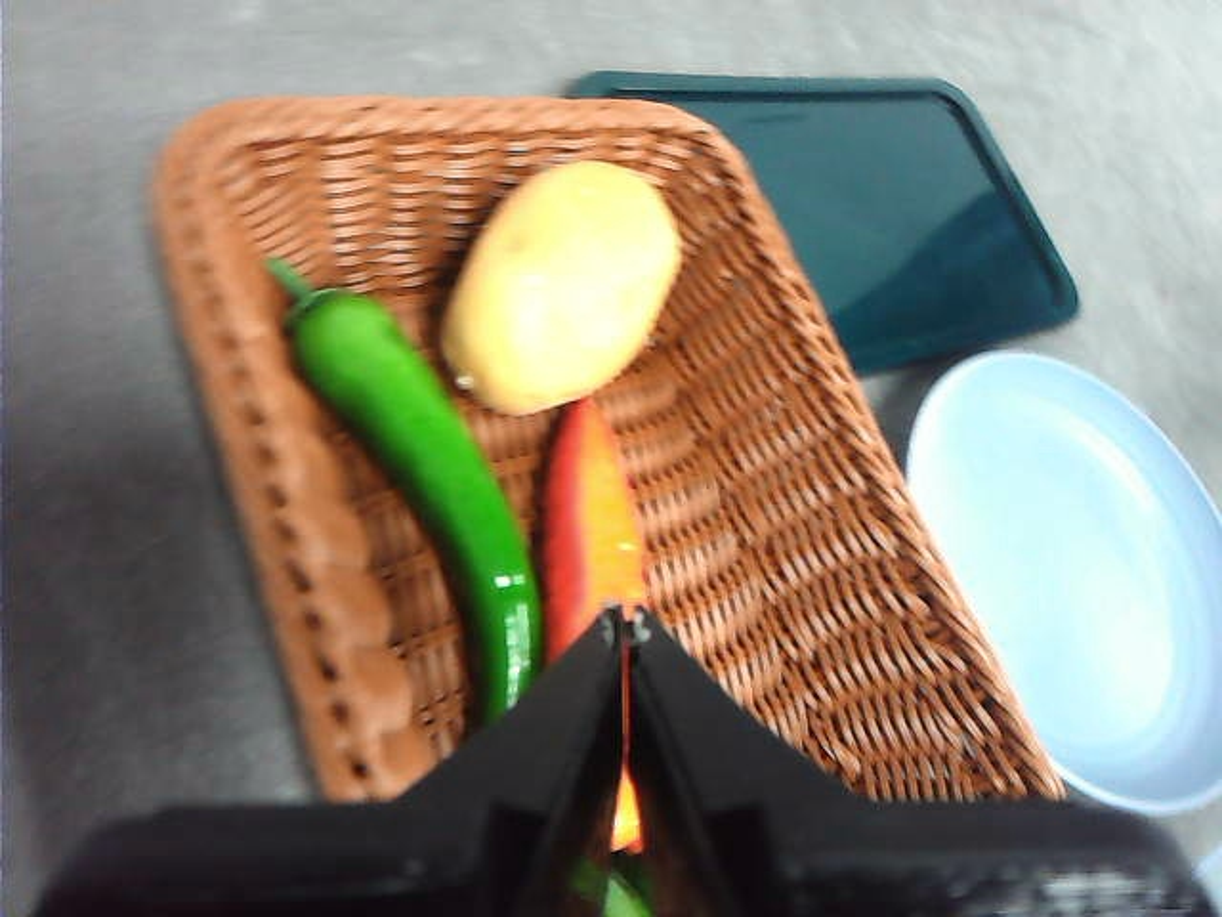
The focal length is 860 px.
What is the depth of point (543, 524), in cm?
28.0
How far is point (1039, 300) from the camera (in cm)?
45.9
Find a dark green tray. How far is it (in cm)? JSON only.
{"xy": [919, 213], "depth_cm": 44.4}
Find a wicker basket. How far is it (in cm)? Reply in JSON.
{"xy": [800, 516], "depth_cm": 30.1}
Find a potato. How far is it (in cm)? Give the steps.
Position in the image: (562, 281)
Edge pixels: (506, 413), (618, 164)
Apparent size = √((618 - 506)² + (413 - 164)²) = 273 px
Physical size ≈ 8.7 cm
Depth = focal length · physical size / apparent size = 860 · 8.7 / 273 = 27.4 cm
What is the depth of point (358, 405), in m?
0.247
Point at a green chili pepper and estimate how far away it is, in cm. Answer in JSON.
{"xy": [432, 476], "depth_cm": 24.5}
